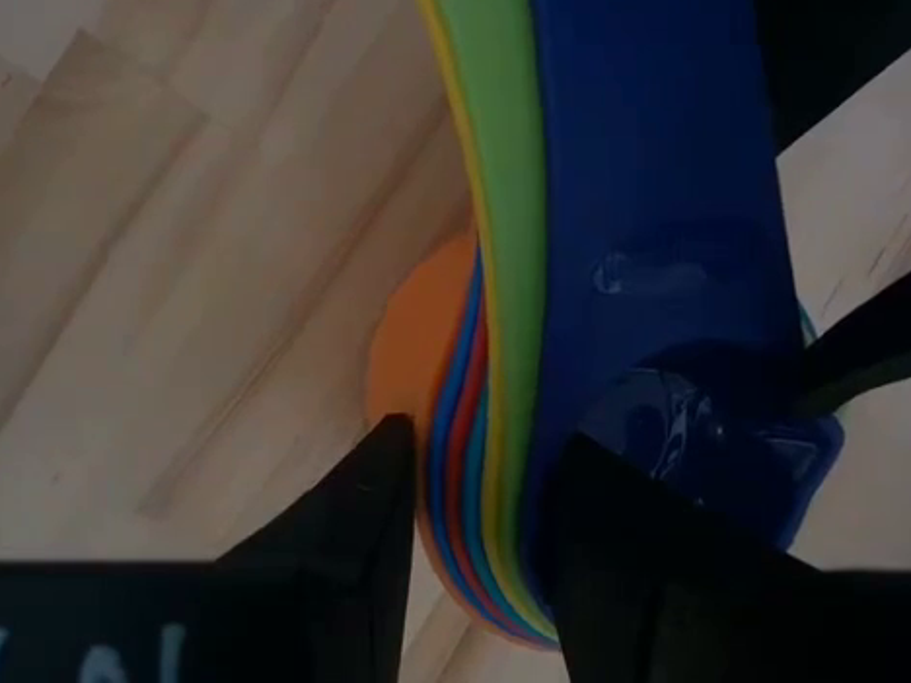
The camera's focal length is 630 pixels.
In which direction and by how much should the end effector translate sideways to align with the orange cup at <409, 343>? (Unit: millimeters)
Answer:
left: 13 mm
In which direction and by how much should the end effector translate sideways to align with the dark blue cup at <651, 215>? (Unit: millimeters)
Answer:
right: 20 mm
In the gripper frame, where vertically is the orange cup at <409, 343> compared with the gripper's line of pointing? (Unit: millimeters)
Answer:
up: 13 mm
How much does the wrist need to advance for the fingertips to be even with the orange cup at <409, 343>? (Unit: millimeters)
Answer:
17 mm
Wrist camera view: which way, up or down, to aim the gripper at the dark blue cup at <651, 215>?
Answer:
up
